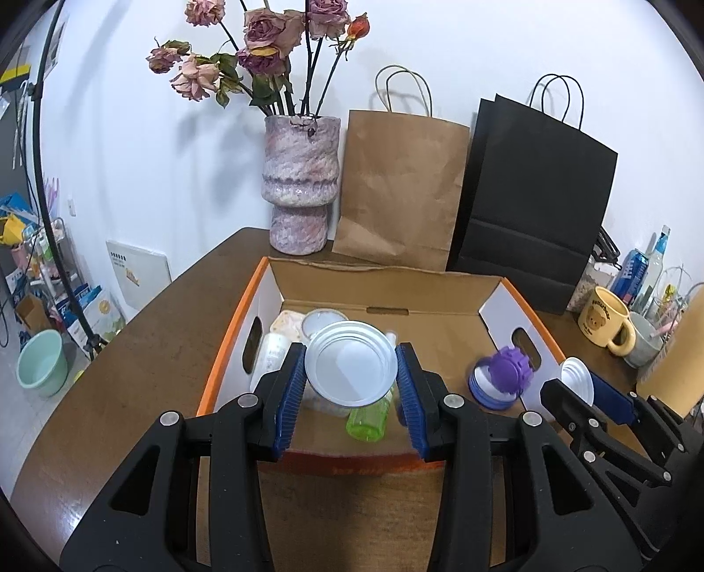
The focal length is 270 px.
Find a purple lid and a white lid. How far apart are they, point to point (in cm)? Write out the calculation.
Purple lid: at (509, 366), depth ≈ 23.6 cm
White lid: at (350, 360), depth ≈ 11.6 cm
Offset in the image plane ≈ 17.3 cm
Depth offset = 23.6 − 11.6 = 12.0 cm
Distance = √(offset in the image plane² + depth offset²) = √(17.3² + 12.0²) = 21.1 cm
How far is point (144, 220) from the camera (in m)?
0.645
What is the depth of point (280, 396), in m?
0.076
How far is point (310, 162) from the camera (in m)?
0.373
